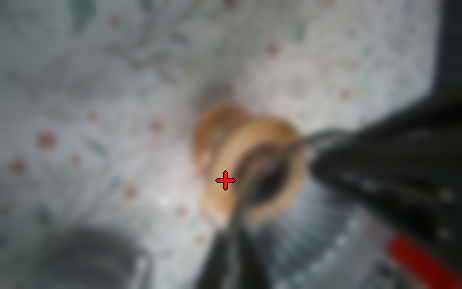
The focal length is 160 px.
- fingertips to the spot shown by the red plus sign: 5 cm
